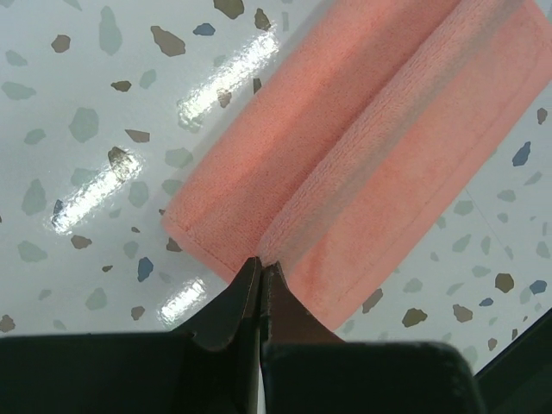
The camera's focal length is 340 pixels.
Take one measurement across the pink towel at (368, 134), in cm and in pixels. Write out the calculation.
Actual size ~ 13.9 cm
Endpoints: (285, 64), (450, 202)
Size in pixels = sqrt((450 - 285)**2 + (202 - 64)**2) = 215 px
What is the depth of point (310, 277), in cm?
21.0
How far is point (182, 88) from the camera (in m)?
0.19
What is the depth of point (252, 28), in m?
0.19
